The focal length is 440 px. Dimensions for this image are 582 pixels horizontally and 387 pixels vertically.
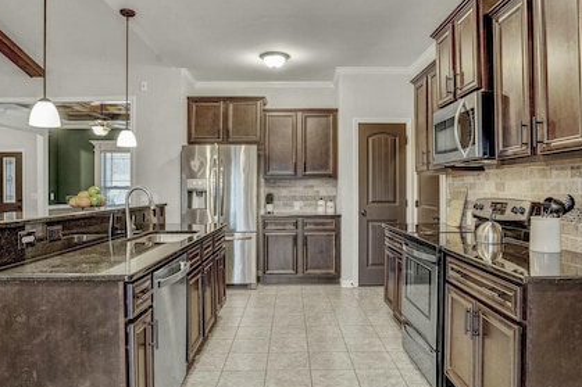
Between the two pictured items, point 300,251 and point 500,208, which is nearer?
point 500,208

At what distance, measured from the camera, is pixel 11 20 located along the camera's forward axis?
4680 millimetres

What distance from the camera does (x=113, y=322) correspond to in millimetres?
1809

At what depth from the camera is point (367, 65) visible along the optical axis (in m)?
5.39

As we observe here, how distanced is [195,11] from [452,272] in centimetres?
296

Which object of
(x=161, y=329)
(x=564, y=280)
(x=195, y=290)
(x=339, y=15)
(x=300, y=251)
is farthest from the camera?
(x=300, y=251)

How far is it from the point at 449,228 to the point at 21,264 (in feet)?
10.3

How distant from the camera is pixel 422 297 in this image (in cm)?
284

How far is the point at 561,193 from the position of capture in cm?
247

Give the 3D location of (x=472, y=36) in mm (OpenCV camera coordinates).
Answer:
(1107, -953, 2665)

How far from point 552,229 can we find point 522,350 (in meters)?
0.76

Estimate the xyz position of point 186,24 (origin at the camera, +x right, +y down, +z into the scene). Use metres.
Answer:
(-0.95, -1.55, 4.07)

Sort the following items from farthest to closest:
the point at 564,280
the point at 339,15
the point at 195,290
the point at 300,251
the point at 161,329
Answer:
1. the point at 300,251
2. the point at 339,15
3. the point at 195,290
4. the point at 161,329
5. the point at 564,280

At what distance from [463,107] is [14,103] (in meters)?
5.52

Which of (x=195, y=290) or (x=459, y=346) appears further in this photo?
(x=195, y=290)

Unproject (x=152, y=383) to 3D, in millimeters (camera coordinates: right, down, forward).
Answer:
(-648, 890, 2085)

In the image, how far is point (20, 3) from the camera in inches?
169

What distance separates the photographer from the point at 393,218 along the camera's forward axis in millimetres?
5497

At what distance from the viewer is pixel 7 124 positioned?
26.3 feet

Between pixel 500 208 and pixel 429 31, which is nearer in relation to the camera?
pixel 500 208

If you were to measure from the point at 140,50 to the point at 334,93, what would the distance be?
253 centimetres

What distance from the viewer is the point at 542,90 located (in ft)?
6.76

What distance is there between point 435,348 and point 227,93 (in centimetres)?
454
